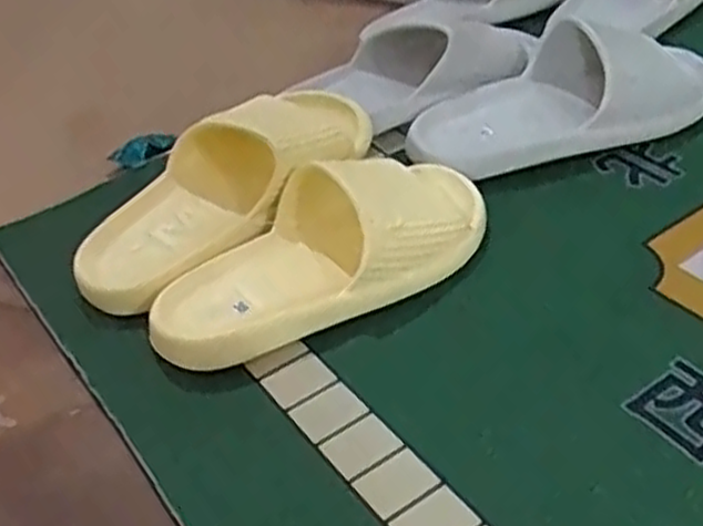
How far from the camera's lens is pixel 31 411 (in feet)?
1.692

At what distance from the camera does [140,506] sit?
0.438 metres

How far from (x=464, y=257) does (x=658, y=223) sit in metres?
0.144

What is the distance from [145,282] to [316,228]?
120 mm

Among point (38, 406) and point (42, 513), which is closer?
point (42, 513)

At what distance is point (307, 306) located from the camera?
535 mm

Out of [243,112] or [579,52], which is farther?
[579,52]

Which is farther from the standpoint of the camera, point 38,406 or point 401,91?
point 401,91

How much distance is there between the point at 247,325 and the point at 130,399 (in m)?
0.085

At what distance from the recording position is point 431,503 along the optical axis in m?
0.446

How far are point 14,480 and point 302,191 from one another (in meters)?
0.255

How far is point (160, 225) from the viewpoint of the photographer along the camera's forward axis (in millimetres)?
593

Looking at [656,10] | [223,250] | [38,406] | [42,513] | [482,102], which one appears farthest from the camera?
[656,10]

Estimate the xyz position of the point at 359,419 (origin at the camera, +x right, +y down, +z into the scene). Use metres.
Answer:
(0.005, 0.090, 0.491)

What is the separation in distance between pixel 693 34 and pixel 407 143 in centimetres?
32.5

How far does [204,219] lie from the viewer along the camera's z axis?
59.3cm

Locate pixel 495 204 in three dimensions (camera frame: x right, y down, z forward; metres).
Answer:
(0.105, -0.043, 0.630)

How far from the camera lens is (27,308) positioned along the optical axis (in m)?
0.583

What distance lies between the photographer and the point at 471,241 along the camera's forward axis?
0.581 metres

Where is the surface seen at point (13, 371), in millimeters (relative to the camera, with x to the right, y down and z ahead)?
(-217, 70, 540)

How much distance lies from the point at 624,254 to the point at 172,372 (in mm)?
305

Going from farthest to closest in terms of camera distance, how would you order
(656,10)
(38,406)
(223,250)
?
1. (656,10)
2. (223,250)
3. (38,406)

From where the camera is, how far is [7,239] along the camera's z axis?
65.7 cm
